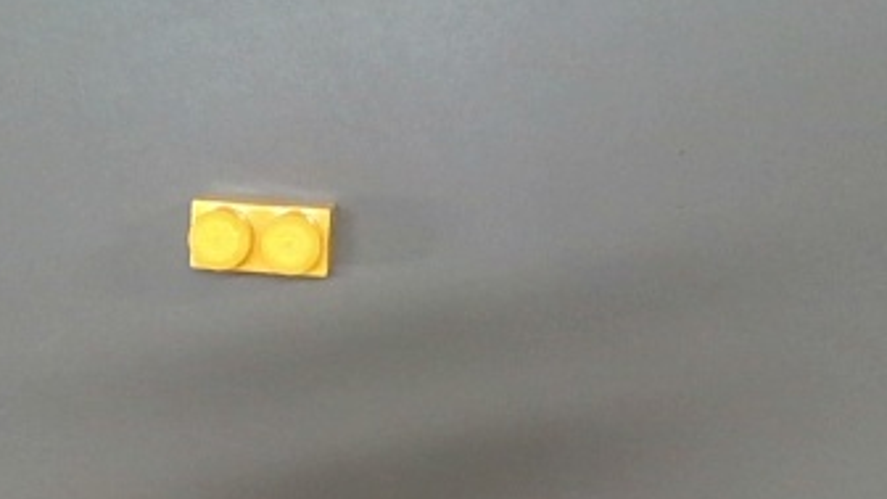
Q1. Can you estimate how long the yellow block at pixel (236, 236) is? Give it in metres. Format: JSON
A1. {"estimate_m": 0.063}

